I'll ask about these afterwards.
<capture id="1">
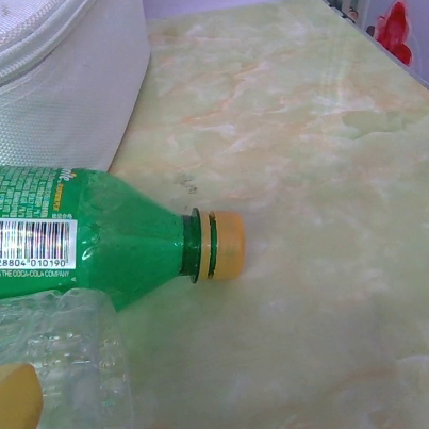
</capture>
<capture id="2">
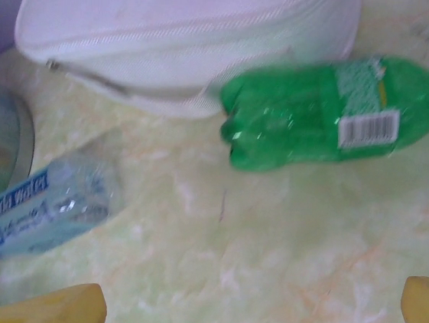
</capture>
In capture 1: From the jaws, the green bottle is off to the left as seen in the photo.
